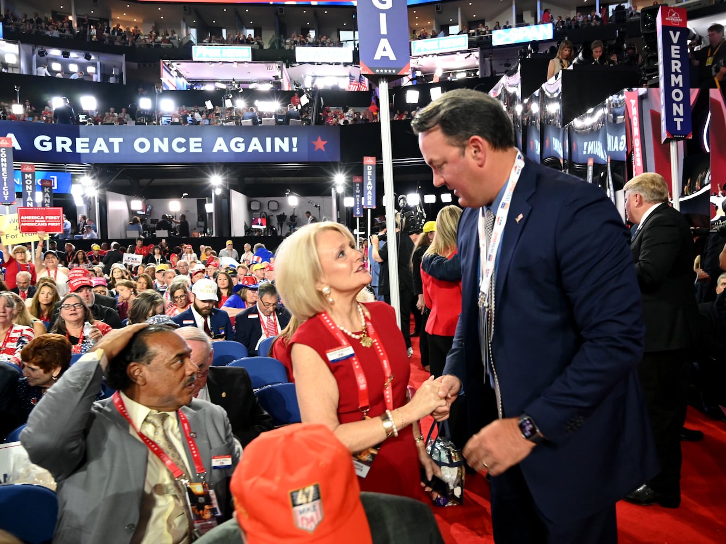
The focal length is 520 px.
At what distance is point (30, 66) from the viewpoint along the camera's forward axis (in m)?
28.4

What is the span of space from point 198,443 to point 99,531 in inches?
16.4

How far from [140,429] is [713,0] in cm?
3051

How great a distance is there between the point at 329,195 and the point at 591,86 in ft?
58.5

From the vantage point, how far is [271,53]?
31474 millimetres

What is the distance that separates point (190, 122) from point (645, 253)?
842 inches

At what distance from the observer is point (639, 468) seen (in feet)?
4.45

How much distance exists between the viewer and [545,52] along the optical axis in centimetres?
2672

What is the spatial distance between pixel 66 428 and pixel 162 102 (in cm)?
2766

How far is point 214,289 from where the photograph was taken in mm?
5361

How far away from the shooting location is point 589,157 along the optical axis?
885 cm

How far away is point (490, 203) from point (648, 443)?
30.0 inches

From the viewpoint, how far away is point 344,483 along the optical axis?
83cm

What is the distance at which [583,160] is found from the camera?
913cm

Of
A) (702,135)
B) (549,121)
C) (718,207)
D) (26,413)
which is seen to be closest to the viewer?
(26,413)

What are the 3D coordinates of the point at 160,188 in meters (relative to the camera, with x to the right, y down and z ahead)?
(-9.82, -4.05, 25.46)

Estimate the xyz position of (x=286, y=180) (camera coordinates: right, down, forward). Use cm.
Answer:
(-371, -447, 2553)

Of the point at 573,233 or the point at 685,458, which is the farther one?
the point at 685,458

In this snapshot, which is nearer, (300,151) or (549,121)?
(549,121)

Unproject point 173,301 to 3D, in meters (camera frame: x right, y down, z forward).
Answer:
(-2.14, 0.33, 5.94)

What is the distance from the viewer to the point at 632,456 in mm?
1349

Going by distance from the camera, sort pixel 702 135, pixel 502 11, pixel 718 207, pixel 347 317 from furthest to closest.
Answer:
pixel 502 11
pixel 702 135
pixel 718 207
pixel 347 317

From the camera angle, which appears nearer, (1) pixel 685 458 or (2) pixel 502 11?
(1) pixel 685 458
